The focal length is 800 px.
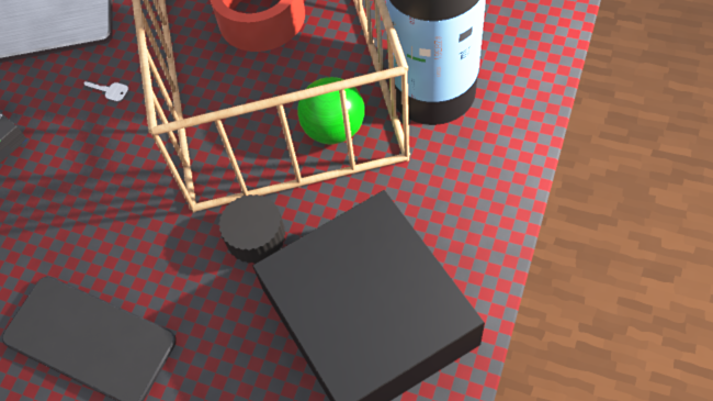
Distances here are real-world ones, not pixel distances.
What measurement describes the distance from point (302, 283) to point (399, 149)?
0.198 meters

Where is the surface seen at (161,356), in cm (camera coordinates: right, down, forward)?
(-17.7, 14.1, 71.6)

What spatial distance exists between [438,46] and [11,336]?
1.568 feet

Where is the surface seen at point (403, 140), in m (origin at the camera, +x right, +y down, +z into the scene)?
(0.047, -0.061, 0.811)

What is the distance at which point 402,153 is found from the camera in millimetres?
806

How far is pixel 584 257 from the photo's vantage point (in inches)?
58.98

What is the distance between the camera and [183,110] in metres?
0.861

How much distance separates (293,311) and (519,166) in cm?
27.4

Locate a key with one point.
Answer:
[111, 91]

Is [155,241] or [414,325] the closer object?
[414,325]

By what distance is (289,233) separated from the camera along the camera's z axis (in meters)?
0.778

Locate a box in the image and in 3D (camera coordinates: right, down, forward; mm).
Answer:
(369, 307), at (10, 90, 675)

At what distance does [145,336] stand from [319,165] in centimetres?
24.1

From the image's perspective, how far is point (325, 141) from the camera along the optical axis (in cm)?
79.4

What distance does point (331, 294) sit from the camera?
2.238 feet

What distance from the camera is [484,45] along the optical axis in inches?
34.34

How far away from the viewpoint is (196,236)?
0.783 m
